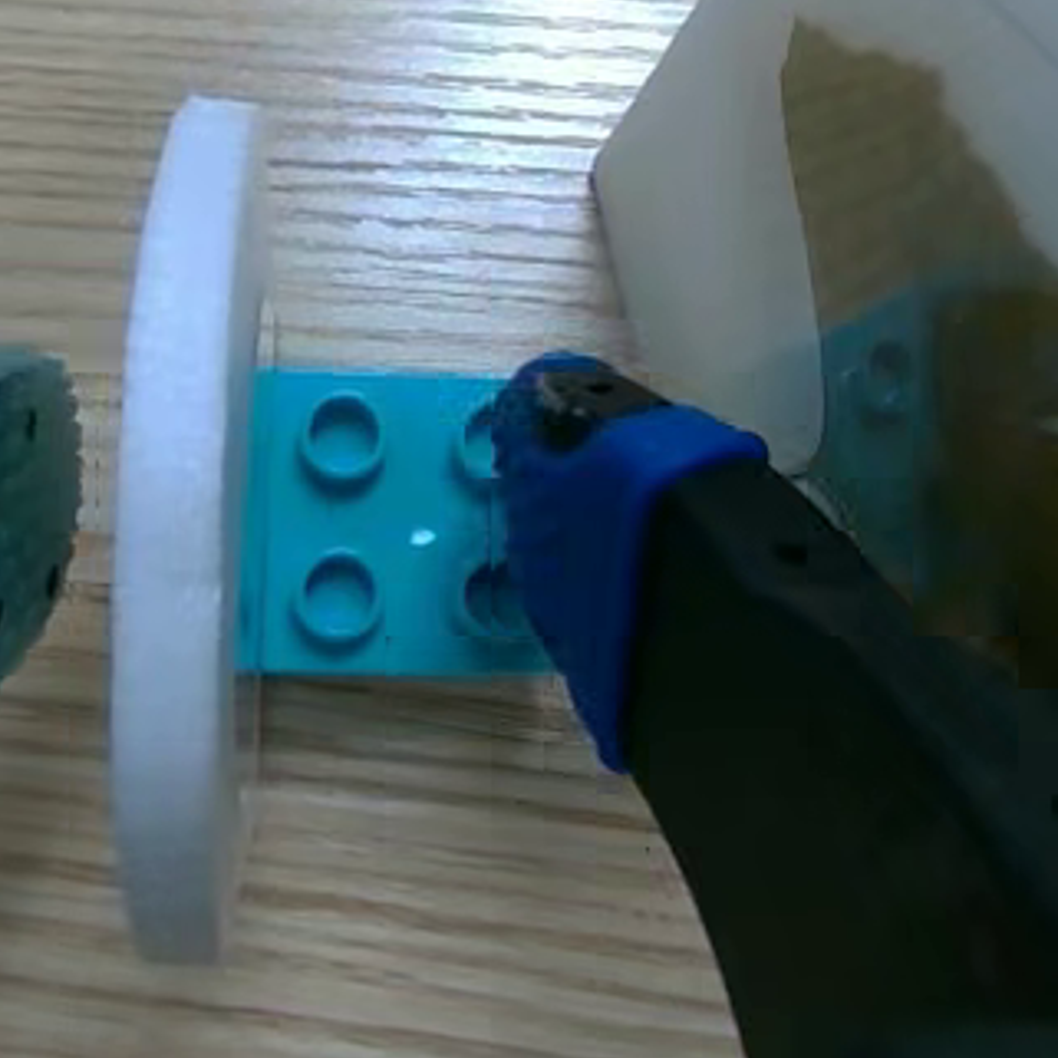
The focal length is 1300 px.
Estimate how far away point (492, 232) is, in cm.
16.7
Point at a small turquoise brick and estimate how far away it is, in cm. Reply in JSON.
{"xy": [374, 571], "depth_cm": 14.5}
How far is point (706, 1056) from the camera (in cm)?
14.7
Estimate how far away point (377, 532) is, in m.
0.147
